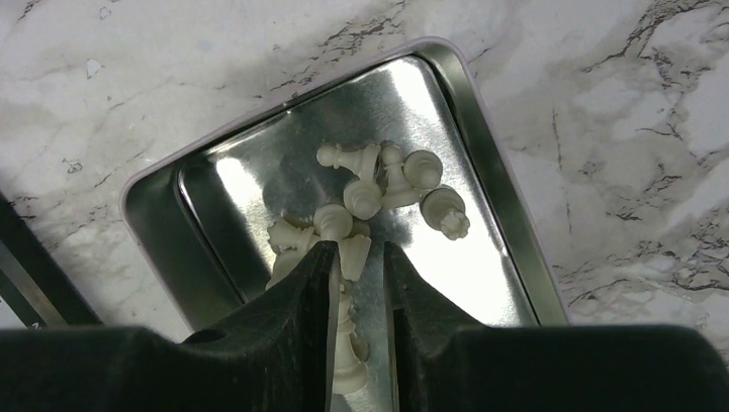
1. depth from camera for pixel <364, 328>
198mm
2. How far from the camera would you say pixel <681, 245> is?
197mm
3. Estimate how far from the lens pixel <546, 321> is.
197mm
4. Is pixel <369, 373> nearer to the point the photo was taken from than pixel <221, 343>?
no
5. How far is it from pixel <221, 343> over to pixel <546, 321>?
169mm
6. How far does the camera sit from pixel <353, 227>?
180mm
